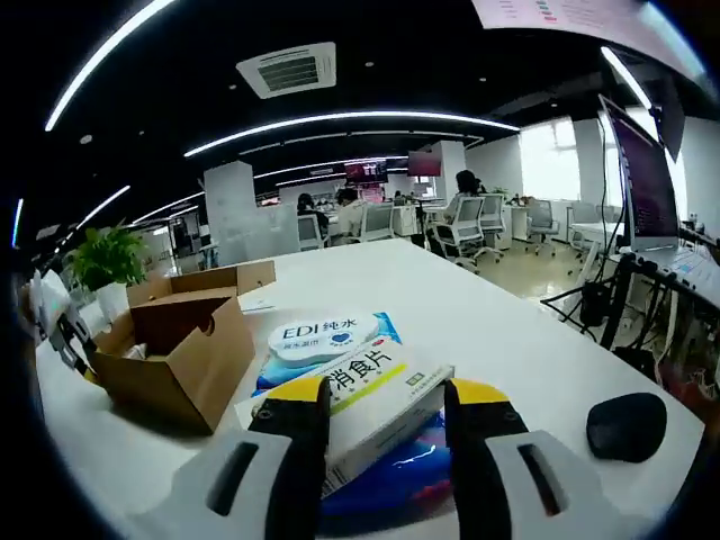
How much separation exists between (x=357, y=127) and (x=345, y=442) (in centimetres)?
494.6

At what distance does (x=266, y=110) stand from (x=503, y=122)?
4.38 metres

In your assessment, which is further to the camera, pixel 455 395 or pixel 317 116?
pixel 317 116

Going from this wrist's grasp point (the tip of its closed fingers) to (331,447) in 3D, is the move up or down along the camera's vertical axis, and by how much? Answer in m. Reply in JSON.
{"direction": "down", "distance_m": 0.023}

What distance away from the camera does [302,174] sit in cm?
460.5

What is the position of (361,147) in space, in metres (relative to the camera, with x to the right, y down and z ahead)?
(-0.294, -2.892, 4.848)

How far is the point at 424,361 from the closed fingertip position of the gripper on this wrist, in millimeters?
23

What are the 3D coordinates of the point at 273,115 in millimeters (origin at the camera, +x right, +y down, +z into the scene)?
(-1563, -2484, 2830)

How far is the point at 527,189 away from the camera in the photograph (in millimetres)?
4014

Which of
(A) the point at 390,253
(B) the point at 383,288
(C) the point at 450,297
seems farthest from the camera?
(A) the point at 390,253

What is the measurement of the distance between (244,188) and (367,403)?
5556mm

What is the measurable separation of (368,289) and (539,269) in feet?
10.21

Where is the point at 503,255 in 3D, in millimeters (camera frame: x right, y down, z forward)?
(2042, -305, 3373)

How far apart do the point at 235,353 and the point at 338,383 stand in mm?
204

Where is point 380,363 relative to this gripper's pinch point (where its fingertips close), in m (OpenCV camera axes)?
(-0.007, 0.001, 0.015)

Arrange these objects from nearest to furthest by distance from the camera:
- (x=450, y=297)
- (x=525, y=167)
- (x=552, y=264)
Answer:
(x=450, y=297) → (x=552, y=264) → (x=525, y=167)

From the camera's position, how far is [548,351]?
0.23m

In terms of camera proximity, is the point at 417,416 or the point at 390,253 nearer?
the point at 417,416

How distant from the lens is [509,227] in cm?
374.0

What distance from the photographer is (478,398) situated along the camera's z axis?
86 millimetres

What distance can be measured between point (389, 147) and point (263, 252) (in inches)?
192.85

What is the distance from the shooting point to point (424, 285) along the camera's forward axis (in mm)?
493

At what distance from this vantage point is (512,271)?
270.5 cm

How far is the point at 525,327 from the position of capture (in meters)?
0.29

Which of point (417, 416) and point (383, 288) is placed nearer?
point (417, 416)

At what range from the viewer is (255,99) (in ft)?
7.32

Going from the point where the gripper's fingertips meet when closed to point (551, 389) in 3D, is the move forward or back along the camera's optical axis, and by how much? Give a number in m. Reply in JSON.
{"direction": "forward", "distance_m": 0.041}
